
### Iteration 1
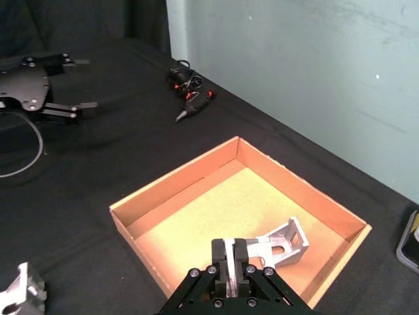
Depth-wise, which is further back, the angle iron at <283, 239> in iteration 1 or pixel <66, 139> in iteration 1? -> When the angle iron at <283, 239> in iteration 1 and pixel <66, 139> in iteration 1 are compared by camera distance, the farther is pixel <66, 139> in iteration 1.
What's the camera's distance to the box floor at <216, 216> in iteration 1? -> The box floor at <216, 216> in iteration 1 appears at a camera distance of 31.9 centimeters.

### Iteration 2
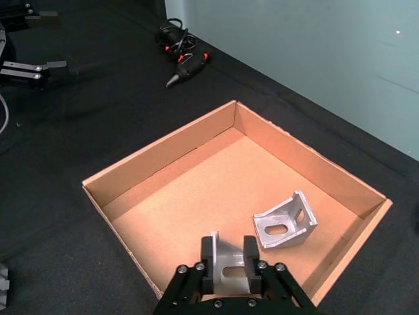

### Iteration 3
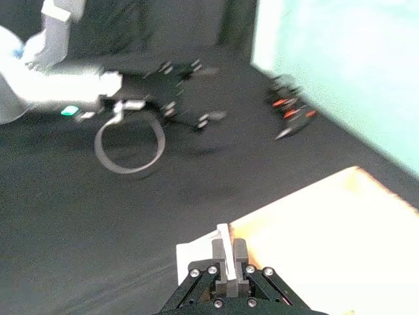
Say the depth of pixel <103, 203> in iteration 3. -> The depth of pixel <103, 203> in iteration 3 is 32.7 centimeters.
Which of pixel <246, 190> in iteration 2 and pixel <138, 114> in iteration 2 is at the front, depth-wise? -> Between pixel <246, 190> in iteration 2 and pixel <138, 114> in iteration 2, the lens is nearest to pixel <246, 190> in iteration 2.

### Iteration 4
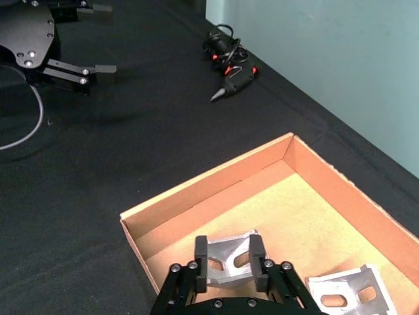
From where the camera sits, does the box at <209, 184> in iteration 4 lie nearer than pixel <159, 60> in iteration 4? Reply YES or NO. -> YES
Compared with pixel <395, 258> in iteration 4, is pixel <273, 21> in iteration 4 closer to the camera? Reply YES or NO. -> NO
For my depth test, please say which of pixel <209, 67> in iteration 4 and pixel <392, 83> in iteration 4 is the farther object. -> Of the two, pixel <209, 67> in iteration 4 and pixel <392, 83> in iteration 4, the farther is pixel <392, 83> in iteration 4.
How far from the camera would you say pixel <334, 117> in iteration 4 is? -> Pixel <334, 117> in iteration 4 has a depth from the camera of 38.2 centimeters.
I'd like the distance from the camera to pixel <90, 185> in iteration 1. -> From the lens, pixel <90, 185> in iteration 1 is about 34.5 centimeters away.
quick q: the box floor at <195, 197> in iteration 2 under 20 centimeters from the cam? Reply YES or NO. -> NO
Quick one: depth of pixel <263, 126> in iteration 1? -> The depth at pixel <263, 126> in iteration 1 is 46.7 centimeters.
